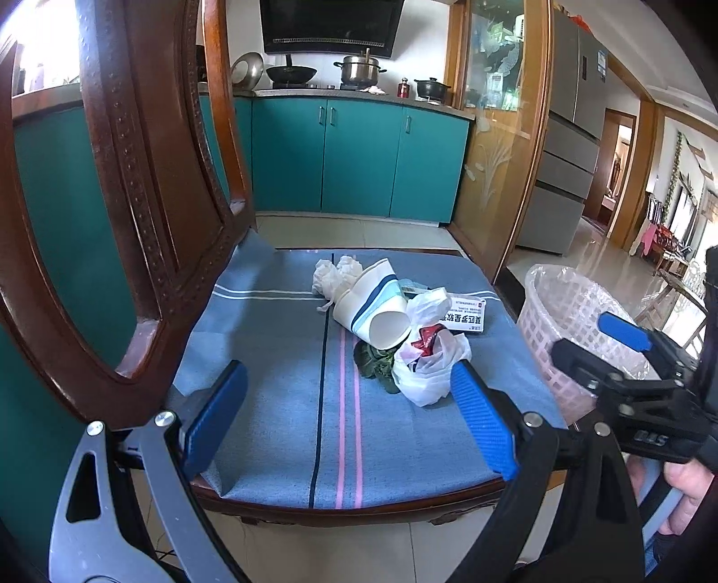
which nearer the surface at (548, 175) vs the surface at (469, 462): the surface at (469, 462)
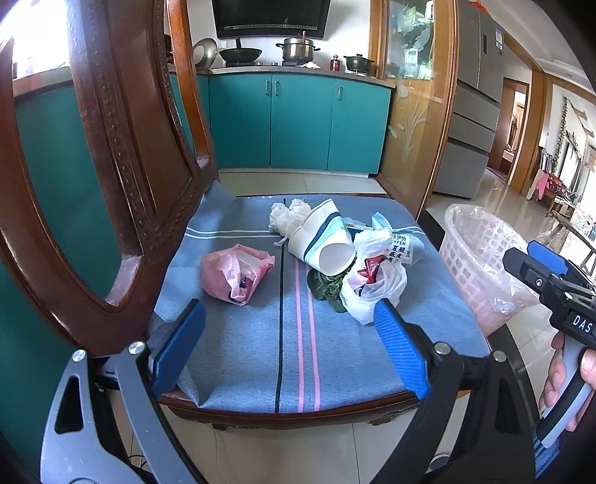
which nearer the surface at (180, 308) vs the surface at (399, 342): the surface at (399, 342)
